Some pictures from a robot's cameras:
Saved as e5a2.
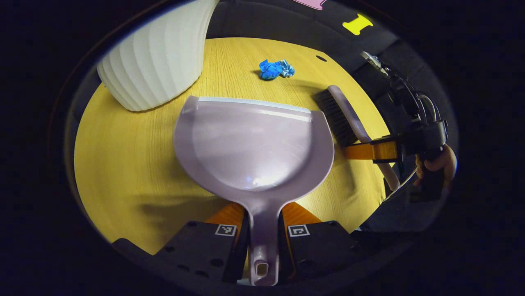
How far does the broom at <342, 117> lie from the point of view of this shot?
0.222 metres
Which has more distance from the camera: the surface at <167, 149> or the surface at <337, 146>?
the surface at <337, 146>
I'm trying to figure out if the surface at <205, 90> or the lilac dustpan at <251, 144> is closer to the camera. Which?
the lilac dustpan at <251, 144>
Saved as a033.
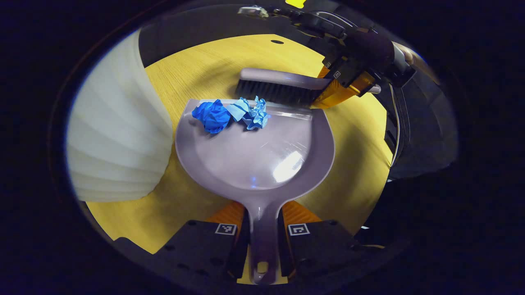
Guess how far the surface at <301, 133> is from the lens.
0.188 metres
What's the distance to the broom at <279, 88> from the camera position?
0.186 metres
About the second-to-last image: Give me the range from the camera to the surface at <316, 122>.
0.184 metres
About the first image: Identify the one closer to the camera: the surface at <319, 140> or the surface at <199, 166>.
the surface at <199, 166>
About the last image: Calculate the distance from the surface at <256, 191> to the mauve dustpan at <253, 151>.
0.060 metres
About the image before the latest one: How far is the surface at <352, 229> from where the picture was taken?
0.173 metres
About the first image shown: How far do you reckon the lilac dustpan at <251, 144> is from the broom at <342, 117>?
0.196 metres
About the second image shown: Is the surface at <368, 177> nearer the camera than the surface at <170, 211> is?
no
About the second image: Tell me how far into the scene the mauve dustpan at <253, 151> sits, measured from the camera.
0.173 metres
